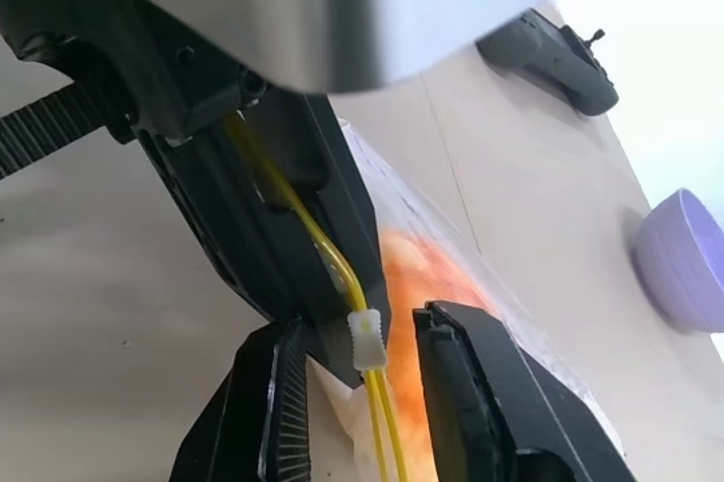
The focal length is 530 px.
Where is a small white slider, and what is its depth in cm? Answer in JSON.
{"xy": [365, 338], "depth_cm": 10.4}
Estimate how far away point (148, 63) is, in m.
0.07
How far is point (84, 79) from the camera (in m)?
0.09
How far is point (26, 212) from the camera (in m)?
0.12
